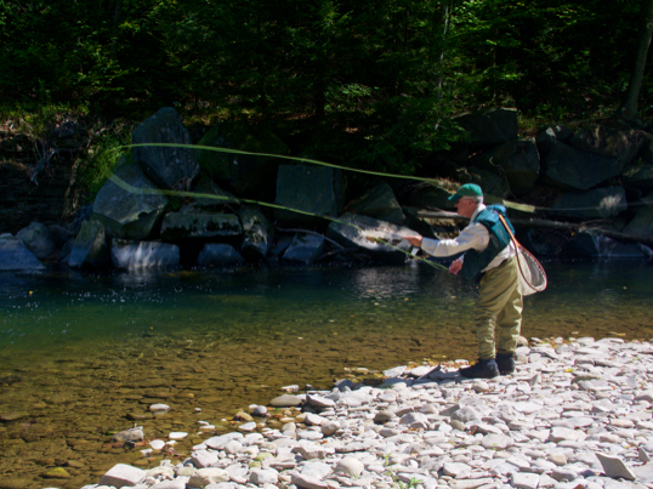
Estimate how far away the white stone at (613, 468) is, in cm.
281.2
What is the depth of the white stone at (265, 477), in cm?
310.4
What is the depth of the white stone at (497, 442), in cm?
335.2
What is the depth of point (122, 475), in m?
3.189
